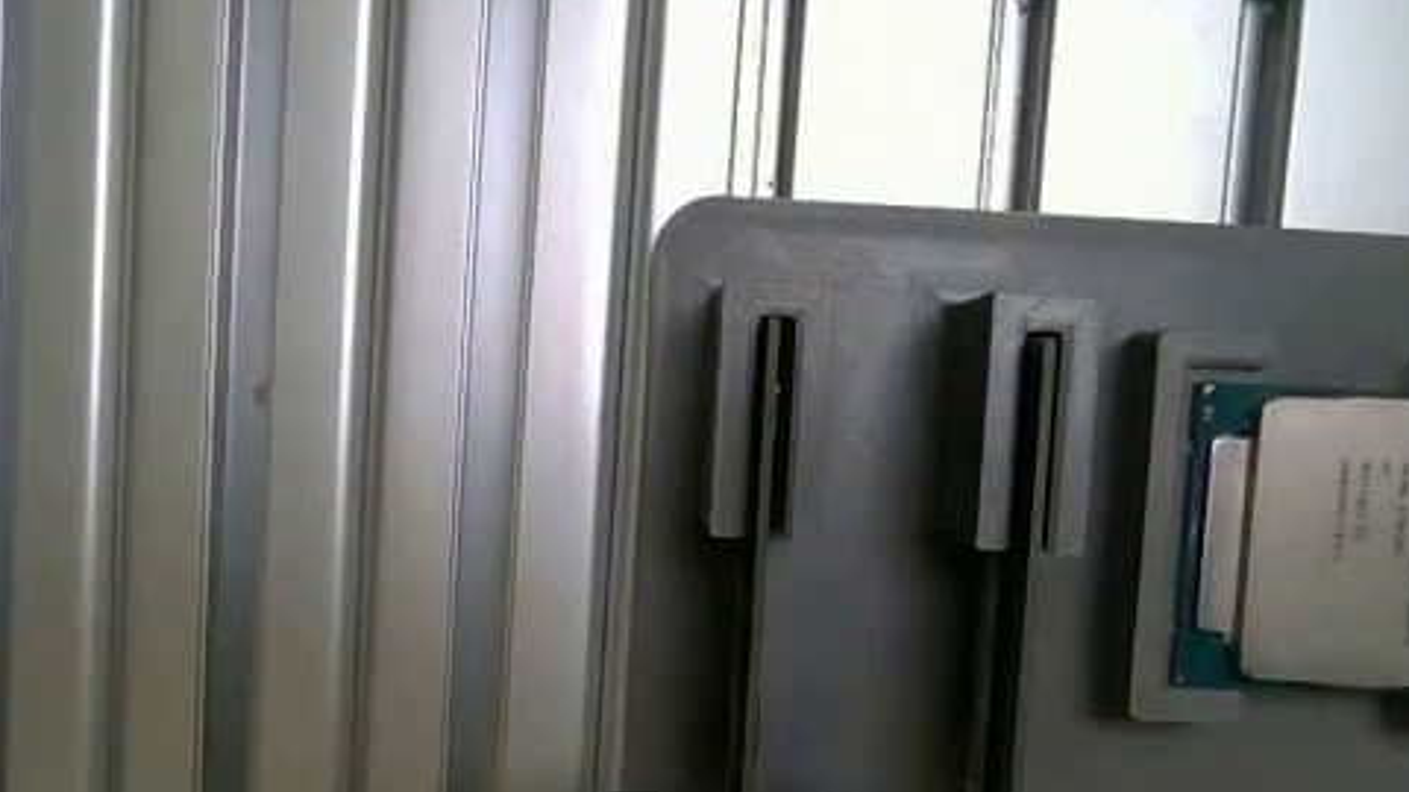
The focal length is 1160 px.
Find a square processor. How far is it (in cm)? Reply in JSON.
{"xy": [1360, 523], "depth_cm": 16.5}
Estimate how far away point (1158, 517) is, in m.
0.168
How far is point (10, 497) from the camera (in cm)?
18.6
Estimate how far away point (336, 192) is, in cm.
18.3
